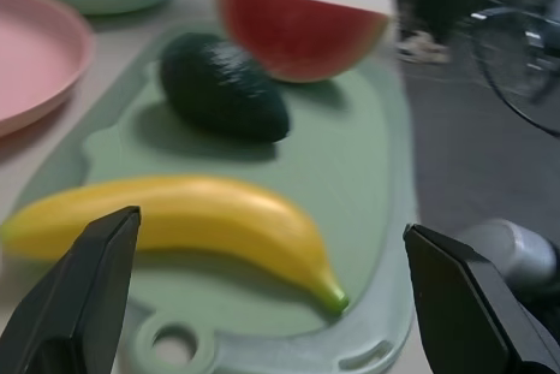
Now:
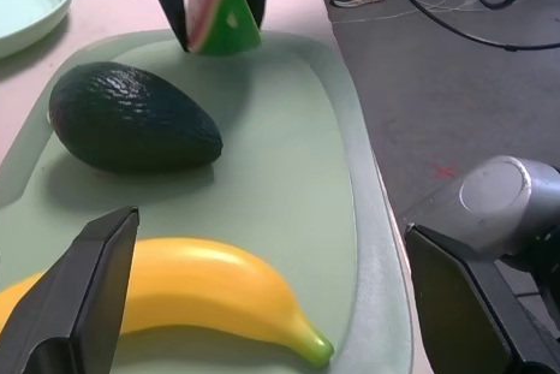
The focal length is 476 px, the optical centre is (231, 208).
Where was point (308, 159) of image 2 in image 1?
[357, 161]
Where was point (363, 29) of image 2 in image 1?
[417, 86]
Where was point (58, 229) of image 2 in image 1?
[142, 158]
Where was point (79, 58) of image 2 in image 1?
[179, 31]
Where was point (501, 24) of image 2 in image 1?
[550, 116]
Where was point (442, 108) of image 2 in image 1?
[473, 179]
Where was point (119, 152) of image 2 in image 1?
[206, 110]
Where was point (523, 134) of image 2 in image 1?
[545, 223]
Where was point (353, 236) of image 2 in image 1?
[382, 228]
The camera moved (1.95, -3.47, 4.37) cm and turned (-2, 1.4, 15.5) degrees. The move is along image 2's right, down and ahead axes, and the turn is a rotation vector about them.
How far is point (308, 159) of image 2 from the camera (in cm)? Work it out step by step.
Same point in image 1: (357, 161)
Lens distortion: small
Without the rotation = (357, 161) rotated by (2, -1.4, -15.5) degrees = (326, 114)
Disparity in y = 114 - 159 = -45 px
Pixels from centre = 114 - 208 = -94 px
Depth = (focal length * move down - pixels from centre * move ahead) / disparity = (476 * (-3.47) - (-94) * 4.37) / (-45) = (-1651.72 - (-410.78)) / (-45) = -1240.94 / (-45) = 27.6 cm
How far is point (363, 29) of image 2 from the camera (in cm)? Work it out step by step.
Same point in image 1: (417, 86)
Lens distortion: small
Without the rotation = (417, 86) rotated by (2, -1.4, -15.5) degrees = (364, 25)
Disparity in y = 25 - 29 = -4 px, too small to triangulate
Estimated depth ≈ 193.1 cm
